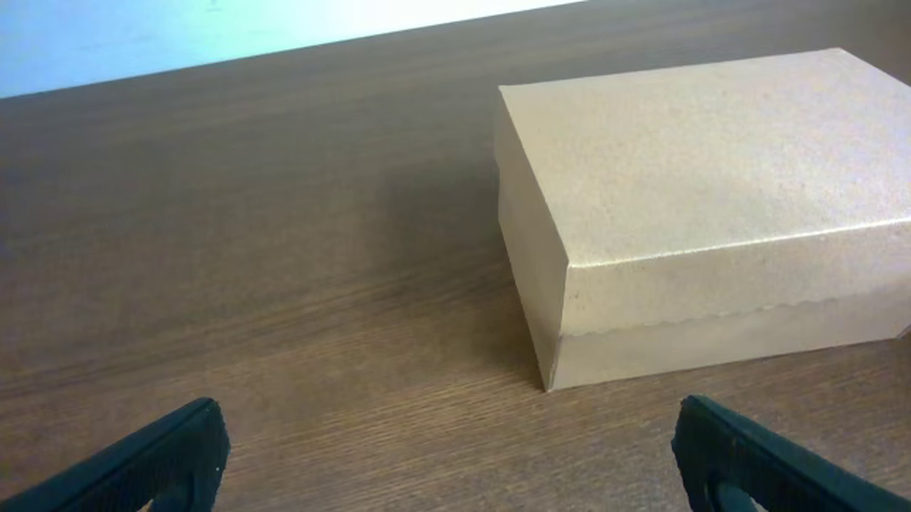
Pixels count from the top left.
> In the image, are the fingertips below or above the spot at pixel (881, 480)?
above
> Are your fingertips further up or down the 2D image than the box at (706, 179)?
down
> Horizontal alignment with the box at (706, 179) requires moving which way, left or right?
right
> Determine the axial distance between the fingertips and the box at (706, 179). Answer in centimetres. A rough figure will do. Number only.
11
